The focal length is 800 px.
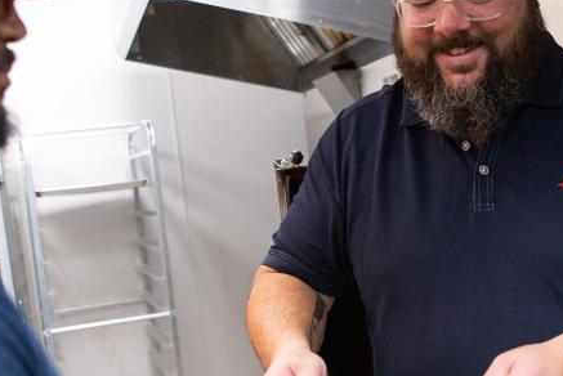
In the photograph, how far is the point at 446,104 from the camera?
1260mm

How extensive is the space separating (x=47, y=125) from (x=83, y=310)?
0.90m

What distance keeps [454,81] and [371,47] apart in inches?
67.9

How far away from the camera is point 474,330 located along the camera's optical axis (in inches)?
45.9

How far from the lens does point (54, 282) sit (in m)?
3.82

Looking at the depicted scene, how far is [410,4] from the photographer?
1275 millimetres

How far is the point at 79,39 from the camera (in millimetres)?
3896

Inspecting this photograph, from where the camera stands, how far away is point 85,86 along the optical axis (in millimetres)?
3918

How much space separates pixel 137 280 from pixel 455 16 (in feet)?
9.64

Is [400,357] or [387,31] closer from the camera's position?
[400,357]

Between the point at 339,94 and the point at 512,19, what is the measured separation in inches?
81.8

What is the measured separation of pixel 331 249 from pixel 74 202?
2.63 m

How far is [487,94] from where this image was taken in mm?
1230

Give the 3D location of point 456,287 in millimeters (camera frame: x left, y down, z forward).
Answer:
(-268, 152, 1191)

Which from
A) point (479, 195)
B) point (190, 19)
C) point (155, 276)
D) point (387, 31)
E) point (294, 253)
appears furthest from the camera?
point (155, 276)

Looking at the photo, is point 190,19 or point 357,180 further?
point 190,19

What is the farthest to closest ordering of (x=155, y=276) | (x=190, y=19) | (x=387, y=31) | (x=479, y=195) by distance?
(x=155, y=276), (x=190, y=19), (x=387, y=31), (x=479, y=195)

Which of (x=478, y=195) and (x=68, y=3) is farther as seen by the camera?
(x=68, y=3)

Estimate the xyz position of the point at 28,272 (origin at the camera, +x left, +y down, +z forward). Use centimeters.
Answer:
(116, 39, 373)

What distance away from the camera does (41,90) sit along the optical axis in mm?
3874

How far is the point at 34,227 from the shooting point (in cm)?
338

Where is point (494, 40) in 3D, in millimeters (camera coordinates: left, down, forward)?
(-335, -231, 1250)

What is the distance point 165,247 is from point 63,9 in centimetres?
126
